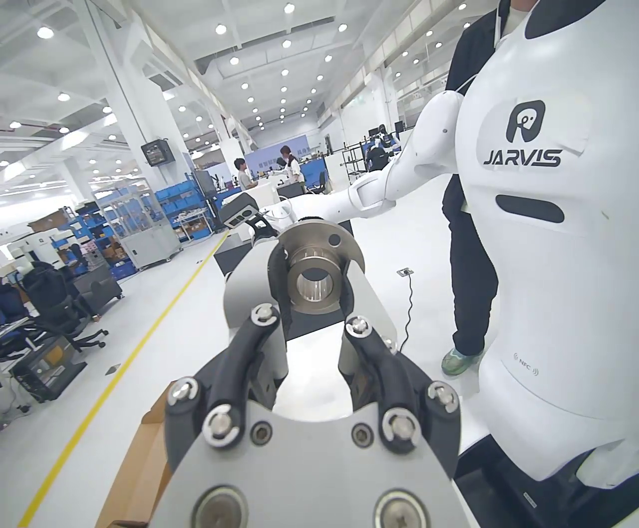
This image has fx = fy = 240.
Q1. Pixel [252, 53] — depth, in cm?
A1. approximately 575.5 cm

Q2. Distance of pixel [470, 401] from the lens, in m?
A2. approximately 0.756 m

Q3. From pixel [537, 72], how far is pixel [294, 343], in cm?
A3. approximately 75.5 cm

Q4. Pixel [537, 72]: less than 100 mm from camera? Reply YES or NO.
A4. NO

